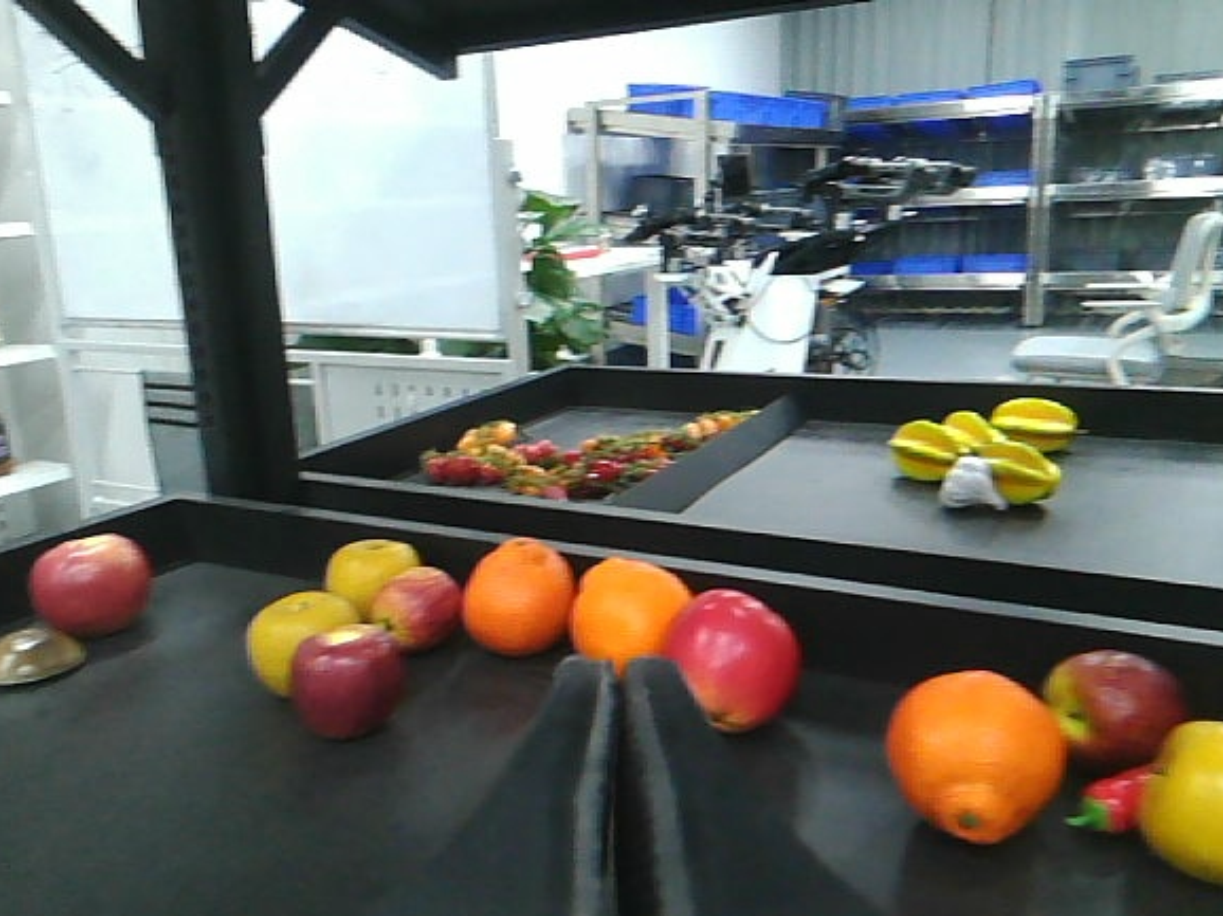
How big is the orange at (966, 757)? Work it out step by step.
Physical span ≈ 9.3 cm
Opposite edges: (915, 809), (1032, 693)
Apparent span = √((1032 − 915)² + (809 − 693)²) = 165 px
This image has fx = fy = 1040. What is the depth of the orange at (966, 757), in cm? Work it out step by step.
Distance from the camera = focal length × physical span / apparent span = 1040 × 9.3 / 165 = 58.6 cm
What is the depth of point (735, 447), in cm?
136.9
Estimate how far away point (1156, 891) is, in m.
0.55
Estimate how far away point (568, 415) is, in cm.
173.8
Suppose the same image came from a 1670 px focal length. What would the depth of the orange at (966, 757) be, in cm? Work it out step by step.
Distance from the camera = focal length × physical span / apparent span = 1670 × 9.3 / 165 = 94.1 cm
